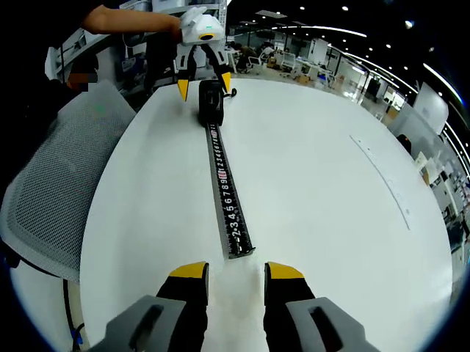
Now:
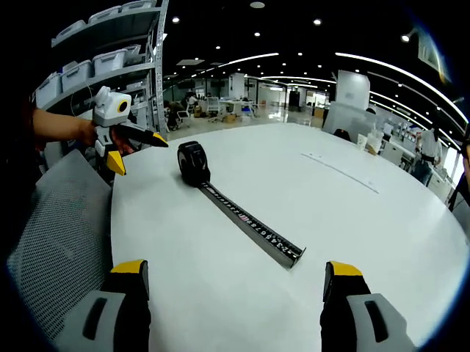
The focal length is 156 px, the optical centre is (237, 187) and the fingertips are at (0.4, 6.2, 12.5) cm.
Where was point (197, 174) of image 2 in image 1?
[211, 114]
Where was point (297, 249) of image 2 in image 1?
[249, 242]
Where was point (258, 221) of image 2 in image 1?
[233, 186]
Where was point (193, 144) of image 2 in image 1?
[218, 82]
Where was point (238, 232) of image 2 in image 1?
[207, 188]
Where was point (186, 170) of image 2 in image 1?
[202, 108]
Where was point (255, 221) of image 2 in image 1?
[230, 184]
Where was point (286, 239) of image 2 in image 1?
[245, 223]
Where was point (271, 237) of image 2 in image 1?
[232, 210]
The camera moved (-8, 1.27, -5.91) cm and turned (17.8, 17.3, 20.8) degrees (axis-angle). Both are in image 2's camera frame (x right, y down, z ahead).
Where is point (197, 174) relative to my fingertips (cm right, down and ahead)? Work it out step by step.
In image 1: (211, 114)
Lens distortion: too large to triangulate
Depth by eye ≈ 31.4 cm
Right of the camera = (x - centre x) × depth / focal length = (197 - 237) × 31.4 / 156 = -8.1 cm
Down from the camera = (y - centre y) × depth / focal length = (174 - 187) × 31.4 / 156 = -2.6 cm
From the fingertips = (right, down, depth) - fingertips = (-8.1, -2.6, 31.4) - (0.4, 6.2, 12.5) = (-8.5, -8.8, 18.9) cm
Is that point where the fingertips would close? no
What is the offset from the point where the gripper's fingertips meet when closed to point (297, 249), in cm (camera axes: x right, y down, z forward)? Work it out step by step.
In image 1: (249, 242)
Lens distortion: too large to triangulate
Depth by eye ≈ 17.9 cm
Right of the camera ≈ 7.8 cm
Down from the camera ≈ 8.0 cm
From the fingertips = (right, down, depth) - fingertips = (7.8, 8.0, 17.9) - (0.4, 6.2, 12.5) = (7.4, 1.8, 5.4) cm
Is that point where the fingertips would close? no
